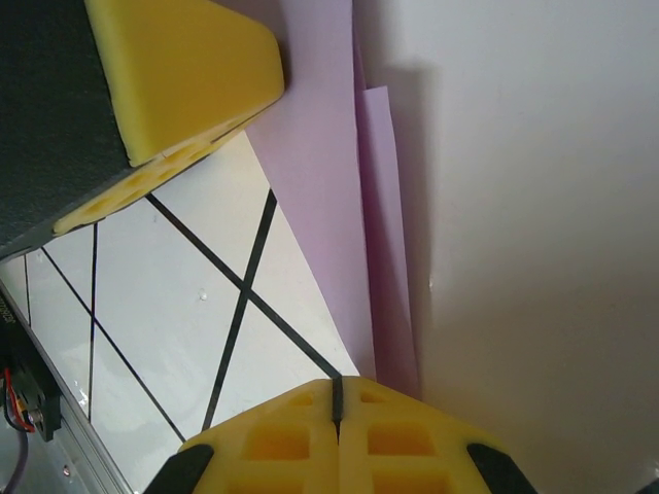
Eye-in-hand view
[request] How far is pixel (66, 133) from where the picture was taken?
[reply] 7.1 cm.
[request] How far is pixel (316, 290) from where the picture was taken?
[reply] 10.9 cm.
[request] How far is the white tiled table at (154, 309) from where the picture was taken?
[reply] 17.2 cm.
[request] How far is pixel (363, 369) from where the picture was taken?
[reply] 10.4 cm.
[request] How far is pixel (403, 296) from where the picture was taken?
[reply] 9.1 cm.
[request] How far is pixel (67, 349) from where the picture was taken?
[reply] 26.8 cm.
